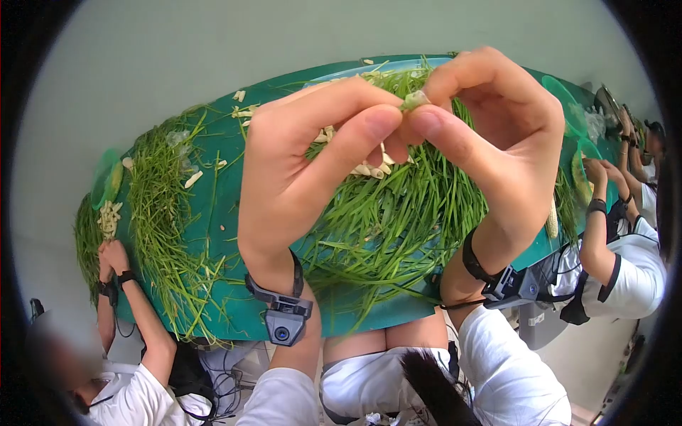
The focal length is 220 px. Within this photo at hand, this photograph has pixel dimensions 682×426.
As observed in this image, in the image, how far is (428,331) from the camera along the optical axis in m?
0.446

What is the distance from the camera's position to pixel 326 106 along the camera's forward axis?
0.082 m

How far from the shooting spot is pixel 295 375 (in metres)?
0.192

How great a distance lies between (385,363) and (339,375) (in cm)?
11.0

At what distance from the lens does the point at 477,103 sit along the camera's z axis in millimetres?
104

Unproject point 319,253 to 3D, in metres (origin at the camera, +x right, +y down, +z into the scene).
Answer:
(-0.038, 0.076, 0.359)

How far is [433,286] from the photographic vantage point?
1.082 feet

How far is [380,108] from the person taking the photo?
0.269 ft

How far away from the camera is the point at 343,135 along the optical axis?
8.8cm

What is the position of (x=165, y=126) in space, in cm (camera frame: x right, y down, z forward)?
(-54.8, -25.3, 47.5)

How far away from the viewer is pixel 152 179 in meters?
0.376

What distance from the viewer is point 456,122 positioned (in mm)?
78

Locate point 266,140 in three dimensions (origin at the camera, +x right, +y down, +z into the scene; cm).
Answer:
(-3.1, -2.8, 8.2)
